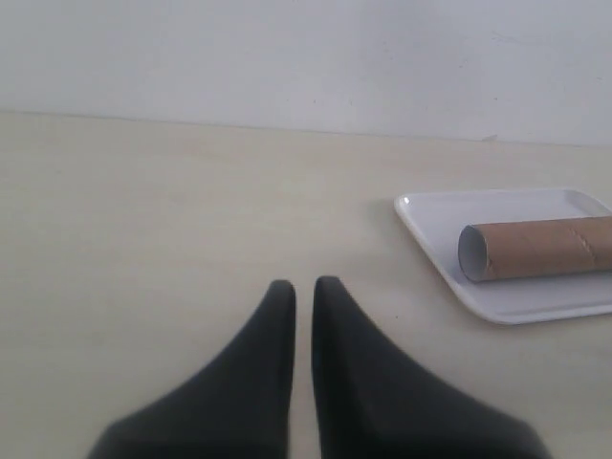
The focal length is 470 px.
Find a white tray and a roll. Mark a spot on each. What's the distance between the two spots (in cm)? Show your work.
White tray: pixel (434, 217), depth ≈ 50.1 cm
Roll: pixel (549, 248), depth ≈ 39.8 cm
Gap across the image ≈ 7.0 cm
Depth gap = 50.1 - 39.8 = 10.3 cm
Straight-line distance = √(gap across the image² + depth gap²) = √(7.0² + 10.3²) = 12.5 cm
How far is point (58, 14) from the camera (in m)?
0.571
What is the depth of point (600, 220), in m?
0.430
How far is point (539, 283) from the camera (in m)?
0.424
